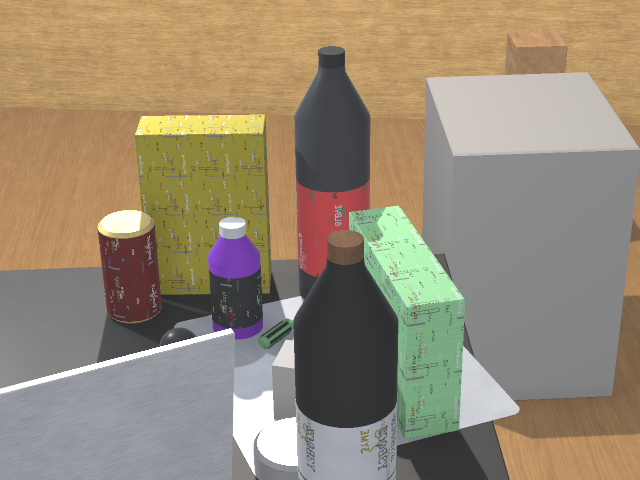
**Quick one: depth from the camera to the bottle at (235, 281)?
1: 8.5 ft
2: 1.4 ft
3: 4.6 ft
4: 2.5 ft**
3: 4.6 ft

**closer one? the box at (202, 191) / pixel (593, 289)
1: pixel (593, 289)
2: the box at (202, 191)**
2: the box at (202, 191)

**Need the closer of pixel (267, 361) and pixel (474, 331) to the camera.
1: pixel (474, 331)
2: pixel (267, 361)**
2: pixel (267, 361)

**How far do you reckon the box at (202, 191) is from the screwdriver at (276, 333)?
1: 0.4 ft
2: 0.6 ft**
2: 0.6 ft

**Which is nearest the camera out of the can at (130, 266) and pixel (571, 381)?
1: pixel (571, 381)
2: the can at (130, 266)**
2: the can at (130, 266)

